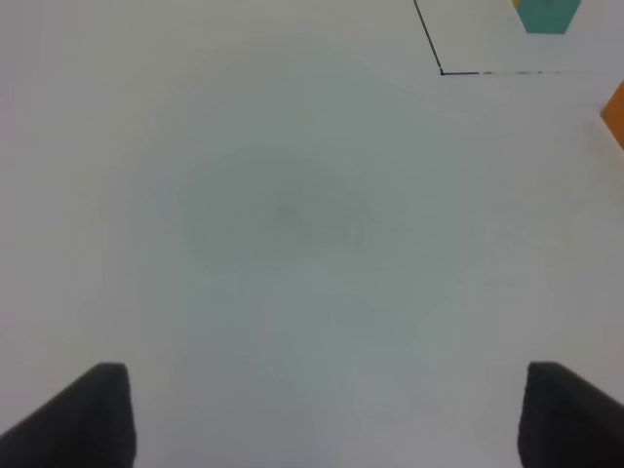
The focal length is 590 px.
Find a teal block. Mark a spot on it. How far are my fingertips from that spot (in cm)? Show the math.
Where the fingertips would meet: pixel (333, 381), depth ≈ 12.4 cm
Teal block: pixel (544, 17), depth ≈ 57.1 cm
Forward = object depth - fingertip depth = 57.1 - 12.4 = 44.7 cm
Right of the fingertips ≈ 21.4 cm
Down from the fingertips ≈ -24.1 cm
Total distance = sqrt(forward^2 + right^2 + down^2) = sqrt(44.7^2 + 21.4^2 + (-24.1)^2) = 55.1 cm
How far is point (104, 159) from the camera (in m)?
0.446
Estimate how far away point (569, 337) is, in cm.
39.6
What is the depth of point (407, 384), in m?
0.366
